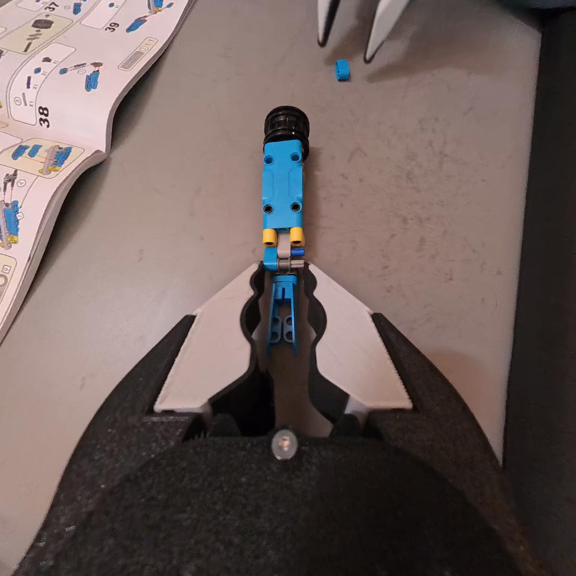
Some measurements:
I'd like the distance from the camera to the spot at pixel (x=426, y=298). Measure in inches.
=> 6.2
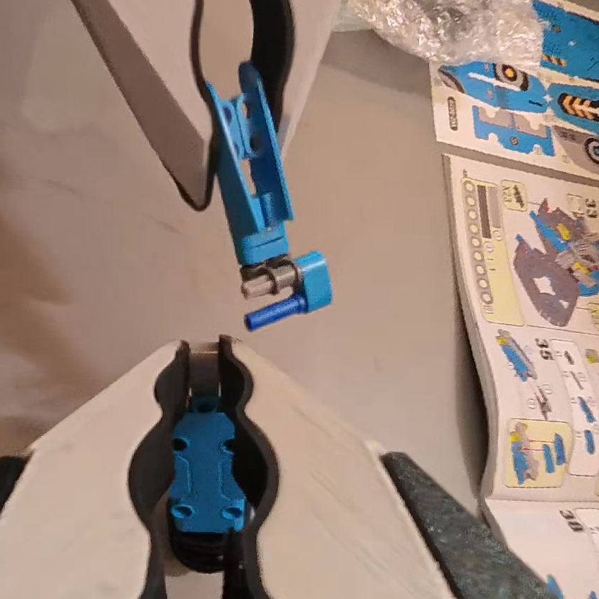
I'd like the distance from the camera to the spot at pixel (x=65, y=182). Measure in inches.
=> 9.4
